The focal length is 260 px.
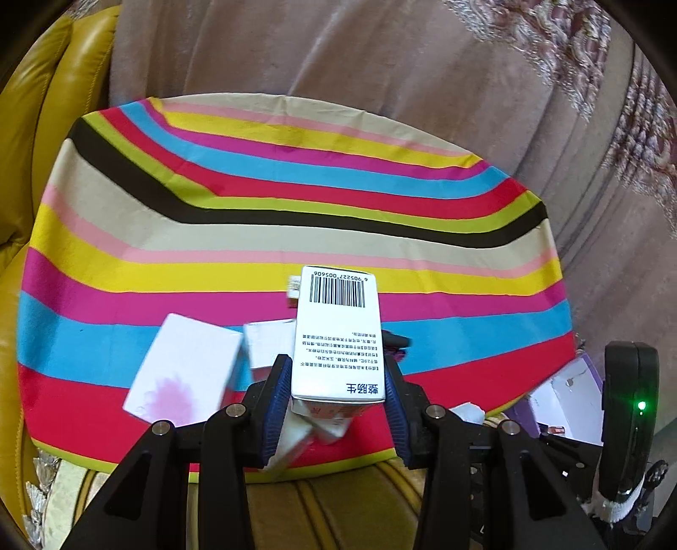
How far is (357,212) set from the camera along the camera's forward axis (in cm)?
44.4

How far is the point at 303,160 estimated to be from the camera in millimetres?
494

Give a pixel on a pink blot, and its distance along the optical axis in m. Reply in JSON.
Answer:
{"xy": [171, 402], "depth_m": 0.134}

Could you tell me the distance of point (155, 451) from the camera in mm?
51

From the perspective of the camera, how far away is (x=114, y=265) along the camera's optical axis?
0.720ft

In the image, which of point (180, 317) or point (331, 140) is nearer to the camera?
point (180, 317)

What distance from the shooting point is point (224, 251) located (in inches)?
11.52

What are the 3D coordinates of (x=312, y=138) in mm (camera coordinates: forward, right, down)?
(494, -47, -335)

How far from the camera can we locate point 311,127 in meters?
0.484

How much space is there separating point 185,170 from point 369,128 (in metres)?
0.416

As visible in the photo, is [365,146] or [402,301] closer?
[402,301]

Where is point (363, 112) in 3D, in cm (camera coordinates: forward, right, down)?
(50.4, 7.0, -42.2)

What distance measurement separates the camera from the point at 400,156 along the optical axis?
22.16 inches

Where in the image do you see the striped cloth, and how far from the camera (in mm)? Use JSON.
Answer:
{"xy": [254, 237], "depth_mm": 325}

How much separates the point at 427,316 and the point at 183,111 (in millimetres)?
592

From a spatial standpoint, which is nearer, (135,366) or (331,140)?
(135,366)

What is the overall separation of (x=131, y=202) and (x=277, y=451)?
327 millimetres

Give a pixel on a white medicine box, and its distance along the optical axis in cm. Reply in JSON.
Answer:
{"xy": [337, 334], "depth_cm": 11.1}

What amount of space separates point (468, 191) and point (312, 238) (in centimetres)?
45.6

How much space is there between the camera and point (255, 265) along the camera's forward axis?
0.290 meters
